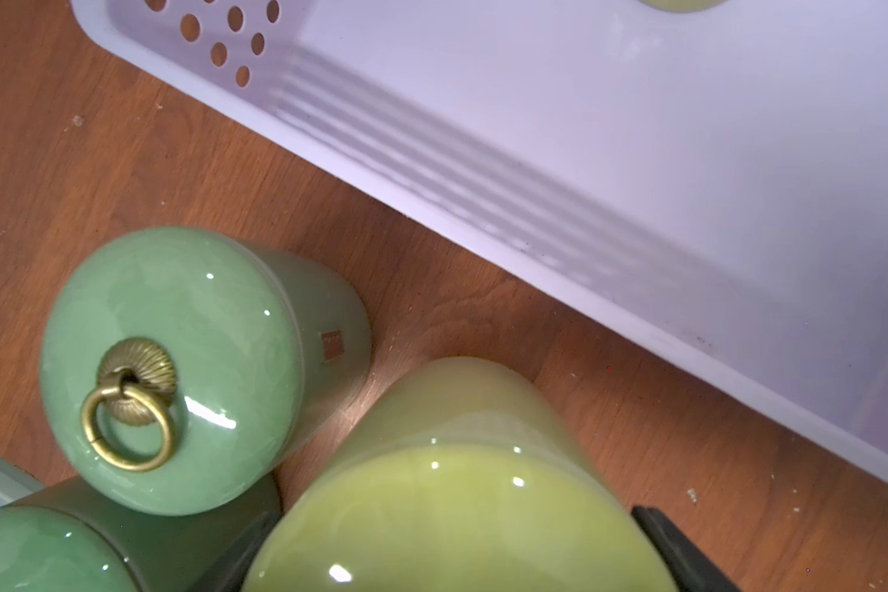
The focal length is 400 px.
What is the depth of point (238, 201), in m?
0.20
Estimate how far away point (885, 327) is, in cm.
17.7
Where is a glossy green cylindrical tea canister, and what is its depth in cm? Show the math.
Pixel: (207, 339)
Opposite edges: (102, 247), (281, 457)
Span in the image = √((281 − 102)² + (457 − 247)²) = 276 px
Real span ≈ 7.3 cm
Distance from the camera = focal length × real span / span in the image = 400 × 7.3 / 276 = 10.6 cm
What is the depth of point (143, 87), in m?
0.20
